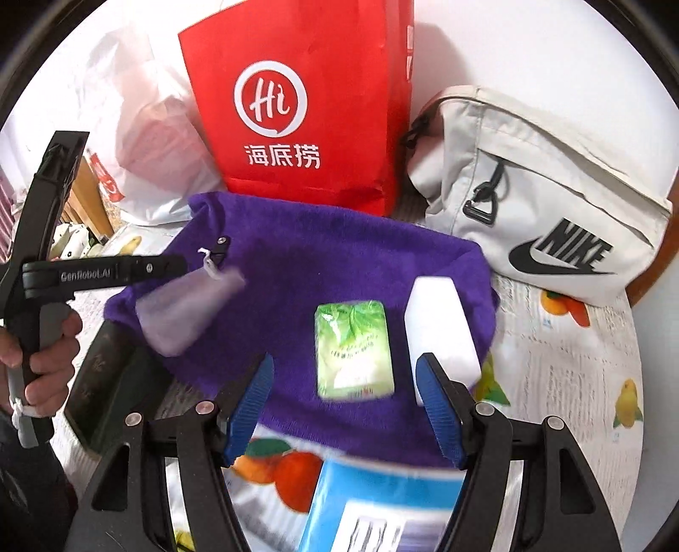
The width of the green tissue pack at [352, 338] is 5.4 cm.
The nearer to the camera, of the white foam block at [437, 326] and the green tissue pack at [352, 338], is the white foam block.
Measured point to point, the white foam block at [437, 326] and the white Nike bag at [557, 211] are 16.3 cm apart.
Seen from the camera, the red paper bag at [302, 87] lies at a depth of 17.6 cm.
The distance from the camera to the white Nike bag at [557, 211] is 17.0 cm.
